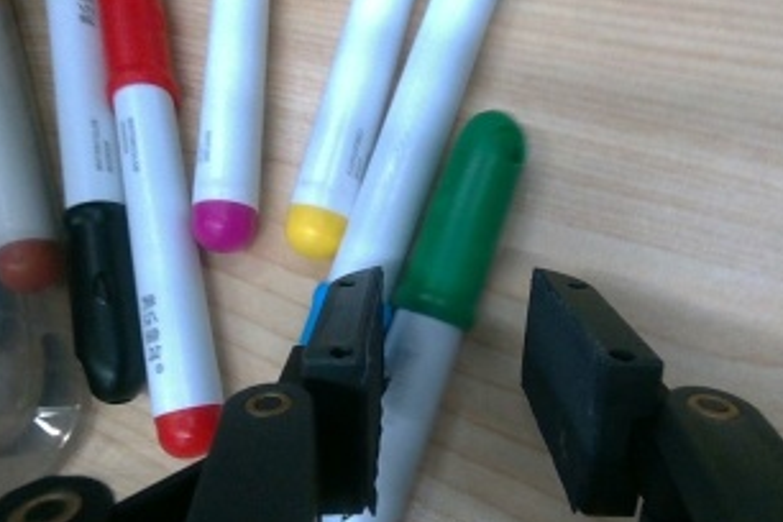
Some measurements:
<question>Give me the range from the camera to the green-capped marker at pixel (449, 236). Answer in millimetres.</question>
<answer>The distance from the camera to the green-capped marker at pixel (449, 236) is 115 mm.</answer>
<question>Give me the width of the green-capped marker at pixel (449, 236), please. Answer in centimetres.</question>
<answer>The real width of the green-capped marker at pixel (449, 236) is roughly 1.6 cm.</answer>
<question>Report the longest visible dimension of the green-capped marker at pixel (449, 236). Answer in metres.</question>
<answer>Physically, the green-capped marker at pixel (449, 236) is about 0.047 m in length.</answer>
